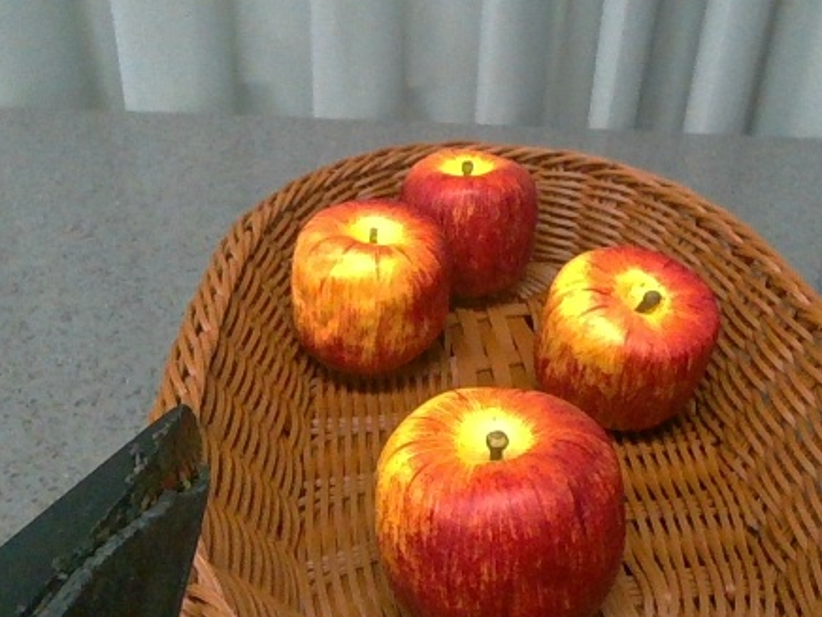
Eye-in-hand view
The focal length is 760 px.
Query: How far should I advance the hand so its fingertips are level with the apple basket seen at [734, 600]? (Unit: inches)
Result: Approx. 2.9in.
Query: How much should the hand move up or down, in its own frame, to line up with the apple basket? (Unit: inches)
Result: Down 5.6in.
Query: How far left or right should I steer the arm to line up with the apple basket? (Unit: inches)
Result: Right 3.4in.
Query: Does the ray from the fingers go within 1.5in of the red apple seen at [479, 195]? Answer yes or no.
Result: No.
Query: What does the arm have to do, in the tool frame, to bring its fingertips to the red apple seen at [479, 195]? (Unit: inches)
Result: Right 0.5in, down 3.0in and forward 9.2in.
